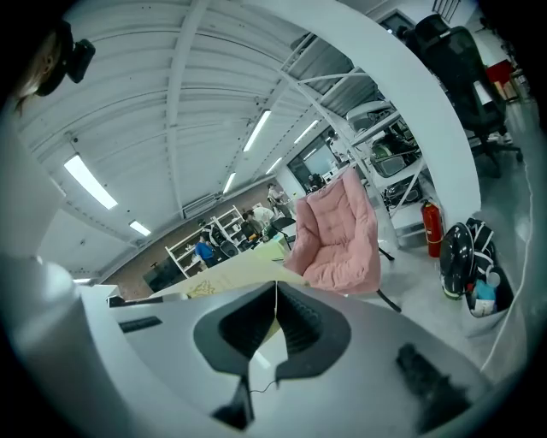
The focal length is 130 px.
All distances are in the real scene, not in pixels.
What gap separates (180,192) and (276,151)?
3929 mm

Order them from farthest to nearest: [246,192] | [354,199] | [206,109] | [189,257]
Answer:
[246,192]
[189,257]
[206,109]
[354,199]

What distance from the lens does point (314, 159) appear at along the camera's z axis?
523.6cm

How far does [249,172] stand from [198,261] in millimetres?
4174

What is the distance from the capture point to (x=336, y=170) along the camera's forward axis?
197.31 inches

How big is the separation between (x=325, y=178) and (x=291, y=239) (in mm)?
4337

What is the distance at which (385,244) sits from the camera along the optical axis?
45.13 inches

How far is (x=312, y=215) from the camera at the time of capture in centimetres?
119.5

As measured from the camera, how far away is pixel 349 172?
0.902 m

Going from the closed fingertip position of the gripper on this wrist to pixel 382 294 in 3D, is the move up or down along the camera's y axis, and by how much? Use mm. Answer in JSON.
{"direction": "down", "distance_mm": 425}

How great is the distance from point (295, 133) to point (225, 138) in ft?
9.441

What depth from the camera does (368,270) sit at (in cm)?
52.3

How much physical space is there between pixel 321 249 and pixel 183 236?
518.3 centimetres

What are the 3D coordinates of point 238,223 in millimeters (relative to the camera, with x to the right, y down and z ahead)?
(-1595, 223, 5304)

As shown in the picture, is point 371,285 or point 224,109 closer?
point 371,285

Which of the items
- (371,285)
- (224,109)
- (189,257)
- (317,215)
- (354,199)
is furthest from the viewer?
(189,257)

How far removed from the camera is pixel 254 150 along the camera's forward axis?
4161 millimetres

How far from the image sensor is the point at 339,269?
2.319 ft

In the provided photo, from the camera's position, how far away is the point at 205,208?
495.2 centimetres

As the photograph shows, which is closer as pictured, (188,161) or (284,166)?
(188,161)

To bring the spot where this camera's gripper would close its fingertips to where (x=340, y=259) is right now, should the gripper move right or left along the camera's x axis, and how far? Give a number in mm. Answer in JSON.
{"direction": "right", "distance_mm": 460}

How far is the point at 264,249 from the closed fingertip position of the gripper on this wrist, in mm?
2656

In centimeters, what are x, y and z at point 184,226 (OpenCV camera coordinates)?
(-364.2, 31.2, 450.3)

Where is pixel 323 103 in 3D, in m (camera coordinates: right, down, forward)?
(0.407, -0.982, 0.857)

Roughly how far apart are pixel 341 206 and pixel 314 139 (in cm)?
520.5

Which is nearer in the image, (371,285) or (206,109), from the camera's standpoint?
(371,285)

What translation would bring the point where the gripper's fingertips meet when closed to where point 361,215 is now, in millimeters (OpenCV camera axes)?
(540, -73, 610)
